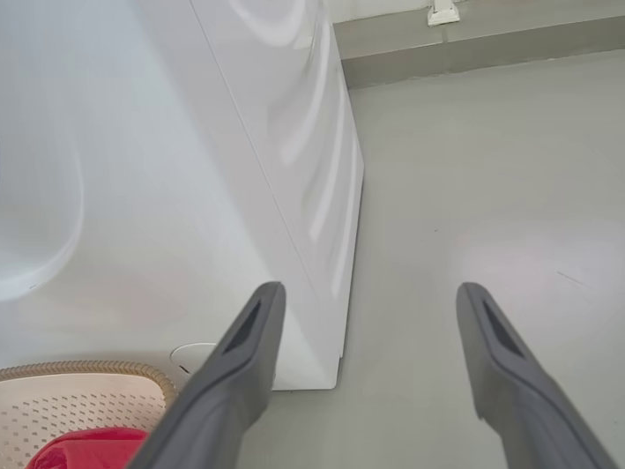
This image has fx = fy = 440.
### Which is nearer to us in this shot, the white washing machine at (164, 128) or the spot at (146, 214)?
A: the white washing machine at (164, 128)
B: the spot at (146, 214)
A

### What distance separates the spot at (68, 224) from the camera?
A: 209 mm
B: 124 mm
C: 352 mm
C

### Estimate the camera's range to the spot at (454, 200).
A: 695 mm
B: 1459 mm
C: 331 mm
A

### How far from the white washing machine at (164, 128) is the spot at (490, 368)?
A: 338 mm
B: 238 mm
B

### Which of these is closer to the viewer: the spot at (432, 344) or the spot at (251, 156)?
A: the spot at (251, 156)
B: the spot at (432, 344)
A

